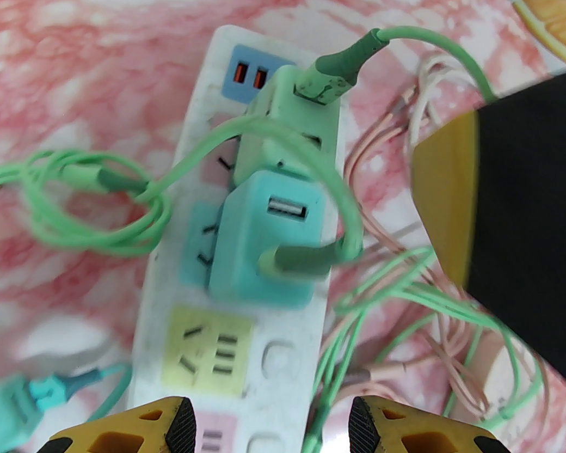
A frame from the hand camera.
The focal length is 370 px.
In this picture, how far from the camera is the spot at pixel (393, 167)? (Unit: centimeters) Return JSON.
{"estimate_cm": 22.5}
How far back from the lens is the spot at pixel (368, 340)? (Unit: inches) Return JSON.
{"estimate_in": 7.8}
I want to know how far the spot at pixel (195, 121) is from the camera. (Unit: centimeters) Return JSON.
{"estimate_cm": 15.1}
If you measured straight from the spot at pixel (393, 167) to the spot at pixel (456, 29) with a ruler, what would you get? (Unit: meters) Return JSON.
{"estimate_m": 0.207}
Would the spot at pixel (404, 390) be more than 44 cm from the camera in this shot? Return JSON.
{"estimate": false}
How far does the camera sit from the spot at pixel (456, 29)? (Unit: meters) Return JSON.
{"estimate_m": 0.297}
